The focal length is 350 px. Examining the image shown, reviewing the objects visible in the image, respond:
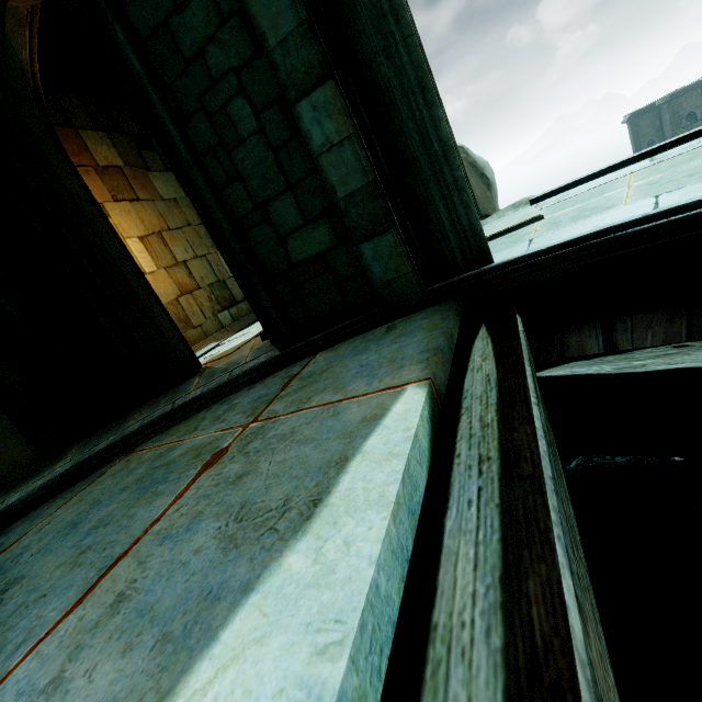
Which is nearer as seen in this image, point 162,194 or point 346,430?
point 346,430

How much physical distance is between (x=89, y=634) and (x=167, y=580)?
0.29m

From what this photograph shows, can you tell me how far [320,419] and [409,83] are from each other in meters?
2.68

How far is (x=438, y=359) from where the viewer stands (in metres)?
2.09

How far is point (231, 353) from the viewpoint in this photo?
5836 millimetres

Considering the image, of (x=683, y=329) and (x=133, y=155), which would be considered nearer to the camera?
(x=683, y=329)

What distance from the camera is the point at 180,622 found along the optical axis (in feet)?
3.67

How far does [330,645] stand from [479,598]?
414 millimetres

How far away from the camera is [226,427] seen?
2688 mm

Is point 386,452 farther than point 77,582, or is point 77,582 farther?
point 77,582

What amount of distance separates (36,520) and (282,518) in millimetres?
2657

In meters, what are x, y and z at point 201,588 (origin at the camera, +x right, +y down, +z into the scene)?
(-0.52, 0.82, 1.22)

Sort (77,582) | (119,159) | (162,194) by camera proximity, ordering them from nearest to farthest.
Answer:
(77,582)
(119,159)
(162,194)

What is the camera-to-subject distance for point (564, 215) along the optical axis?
3783mm

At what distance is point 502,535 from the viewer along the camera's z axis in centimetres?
108

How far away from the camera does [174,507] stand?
1864 millimetres

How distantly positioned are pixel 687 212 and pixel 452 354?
1.64m

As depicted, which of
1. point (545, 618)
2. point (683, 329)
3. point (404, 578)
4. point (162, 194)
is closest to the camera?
point (545, 618)

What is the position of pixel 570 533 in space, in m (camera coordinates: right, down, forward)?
(0.78, 0.65, 1.25)

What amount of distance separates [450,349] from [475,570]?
157 cm

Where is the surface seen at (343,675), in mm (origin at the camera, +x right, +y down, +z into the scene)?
(-16, 712, 771)

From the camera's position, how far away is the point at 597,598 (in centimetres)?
300

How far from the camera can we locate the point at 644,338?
215 cm
